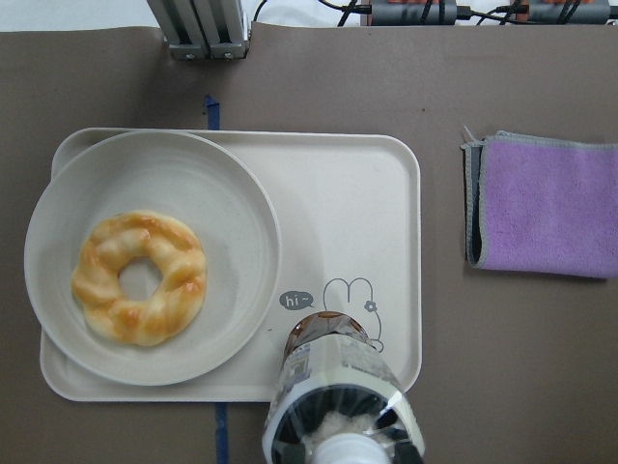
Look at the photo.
Query: Of the point at (591, 262) and the point at (265, 14), which lies nearer to the camera?
Result: The point at (591, 262).
Query: Of the point at (566, 69) and the point at (319, 392), which lies nearer to the camera?
Result: The point at (319, 392).
Query: Of the point at (332, 363) and the point at (439, 431), which lies nearer to the camera?
Result: The point at (332, 363).
Query: How far does the point at (255, 164) lie from the point of view of this shot? Answer in mm. A rough figure will do.
Result: 386 millimetres.
Query: How far are the point at (566, 69) and the point at (265, 14) from each other? Answer in mm. A rough figure will do.
Result: 316 millimetres.
Query: Could you work out the distance between the point at (255, 164) and the point at (319, 392)? Answer in mm. A rough figure will do.
Result: 235 millimetres.
